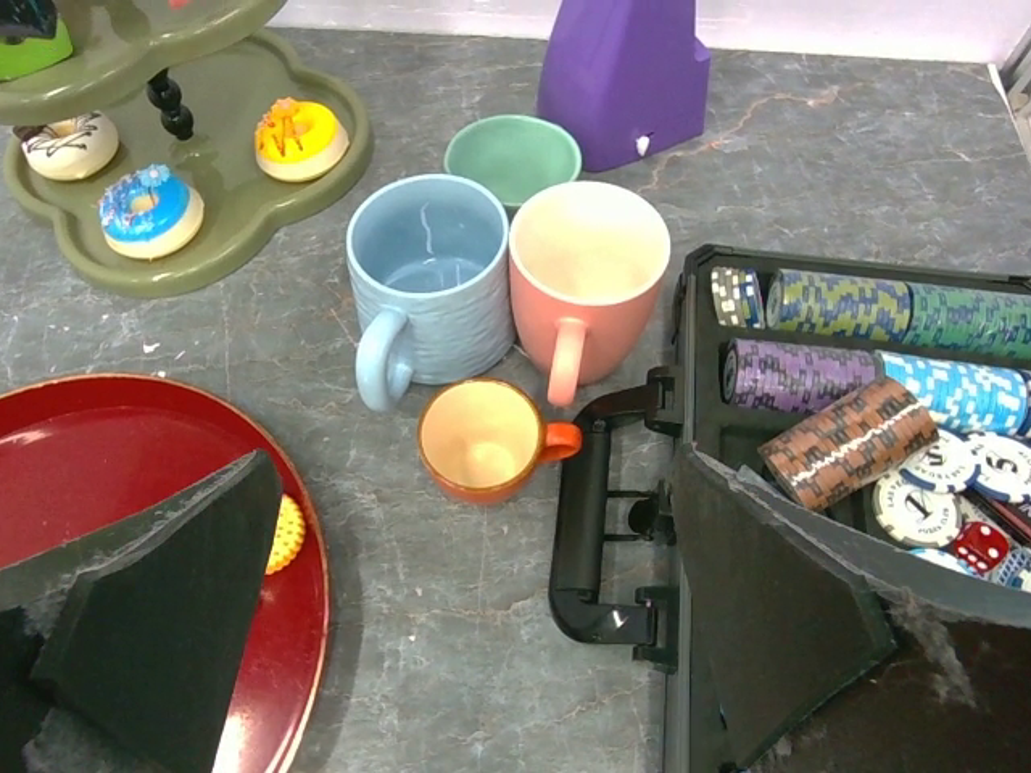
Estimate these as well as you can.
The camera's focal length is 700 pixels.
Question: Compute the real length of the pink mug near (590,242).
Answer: 10.9 centimeters.

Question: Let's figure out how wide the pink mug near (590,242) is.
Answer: 7.4 centimeters.

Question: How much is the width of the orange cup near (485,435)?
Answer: 6.4 centimeters.

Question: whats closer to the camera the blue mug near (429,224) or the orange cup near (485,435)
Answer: The orange cup.

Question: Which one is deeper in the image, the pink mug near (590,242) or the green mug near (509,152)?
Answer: The green mug.

